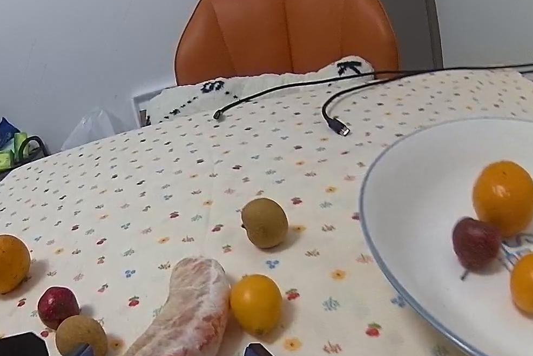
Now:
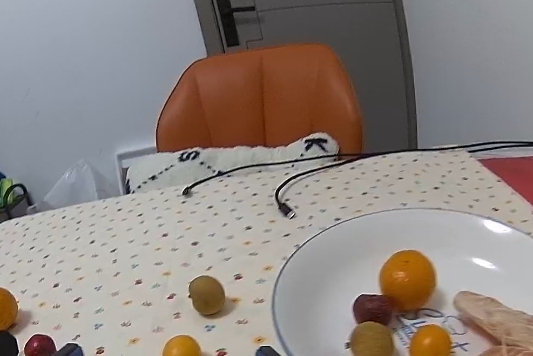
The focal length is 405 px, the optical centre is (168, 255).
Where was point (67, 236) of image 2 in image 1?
[85, 173]
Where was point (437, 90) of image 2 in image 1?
[462, 20]
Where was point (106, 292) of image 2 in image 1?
[135, 230]
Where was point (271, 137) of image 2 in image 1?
[299, 63]
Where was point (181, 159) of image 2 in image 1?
[204, 90]
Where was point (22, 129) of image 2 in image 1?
[33, 81]
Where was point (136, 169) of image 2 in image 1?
[156, 105]
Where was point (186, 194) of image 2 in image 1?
[218, 118]
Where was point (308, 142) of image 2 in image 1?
[340, 65]
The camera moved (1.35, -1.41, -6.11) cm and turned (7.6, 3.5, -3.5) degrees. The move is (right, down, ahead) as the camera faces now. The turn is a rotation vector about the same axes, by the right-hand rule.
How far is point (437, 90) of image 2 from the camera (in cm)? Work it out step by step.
Same point in image 1: (462, 20)
Lens distortion: too large to triangulate
Depth by eye: about 120.2 cm
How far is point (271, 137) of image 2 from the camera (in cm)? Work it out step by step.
Same point in image 1: (299, 63)
Lens distortion: too large to triangulate
Depth by eye: about 86.1 cm
